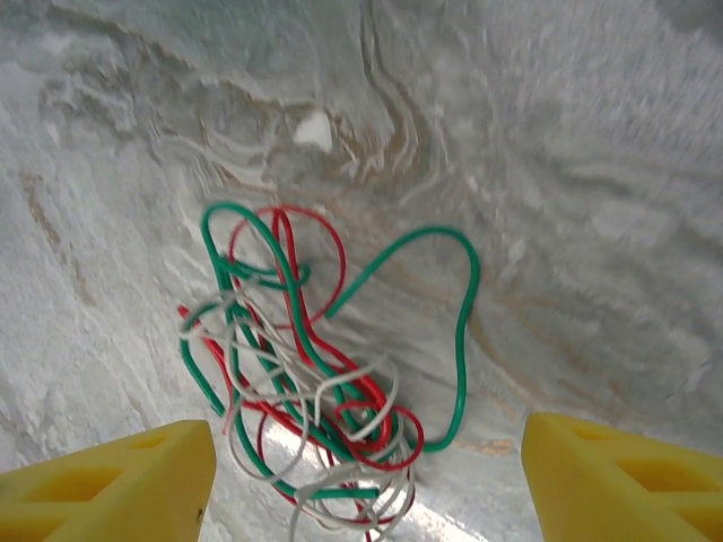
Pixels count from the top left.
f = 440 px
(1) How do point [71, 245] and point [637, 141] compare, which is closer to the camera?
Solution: Point [637, 141]
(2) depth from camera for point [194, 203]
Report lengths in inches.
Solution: 8.9 in
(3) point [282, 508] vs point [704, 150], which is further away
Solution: Point [282, 508]
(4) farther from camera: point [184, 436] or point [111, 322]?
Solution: Point [111, 322]
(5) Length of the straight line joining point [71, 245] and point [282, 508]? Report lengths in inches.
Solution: 7.8 in
